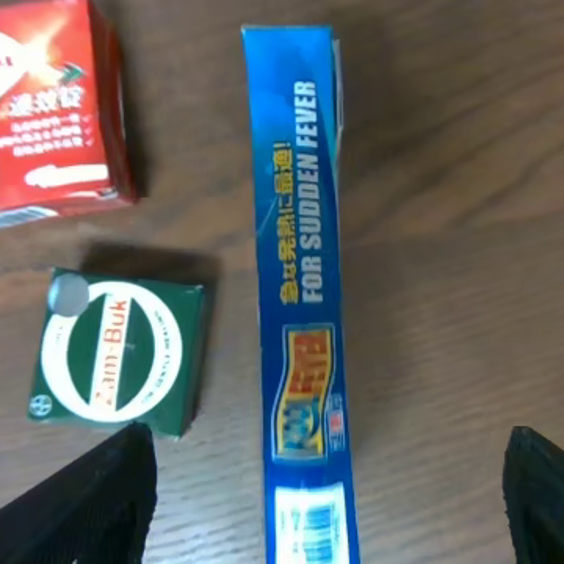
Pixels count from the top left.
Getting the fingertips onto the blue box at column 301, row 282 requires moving 0.7 centimeters left, 1.7 centimeters up and 4.5 centimeters forward.
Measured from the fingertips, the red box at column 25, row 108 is 18.9 centimeters away.
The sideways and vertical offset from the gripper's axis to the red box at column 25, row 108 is 12.1 centimeters left and 5.0 centimeters up.
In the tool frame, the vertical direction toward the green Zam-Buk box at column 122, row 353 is down.
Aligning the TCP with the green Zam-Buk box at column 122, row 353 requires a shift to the left.
